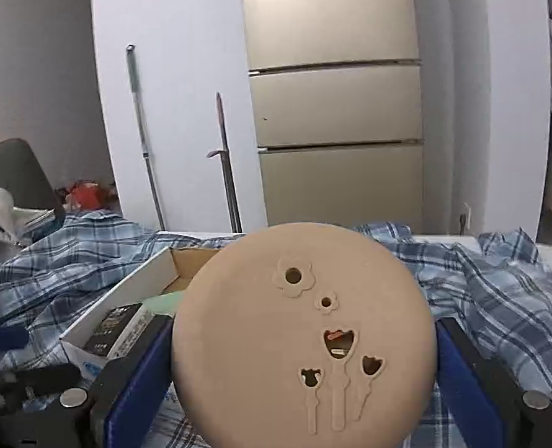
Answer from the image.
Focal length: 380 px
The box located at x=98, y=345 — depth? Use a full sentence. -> From the viewpoint of this photo, the box located at x=98, y=345 is 0.270 meters away.
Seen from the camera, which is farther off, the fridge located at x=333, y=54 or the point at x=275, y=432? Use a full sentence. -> Between the fridge located at x=333, y=54 and the point at x=275, y=432, the one lying at greater depth is the fridge located at x=333, y=54.
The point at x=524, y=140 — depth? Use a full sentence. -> In this image, the depth of the point at x=524, y=140 is roughly 1.092 meters.
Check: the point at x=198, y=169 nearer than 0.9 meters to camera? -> no
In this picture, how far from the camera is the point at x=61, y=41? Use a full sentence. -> Relative to the camera, the point at x=61, y=41 sits at a depth of 2.713 meters.
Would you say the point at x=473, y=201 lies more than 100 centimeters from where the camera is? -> yes
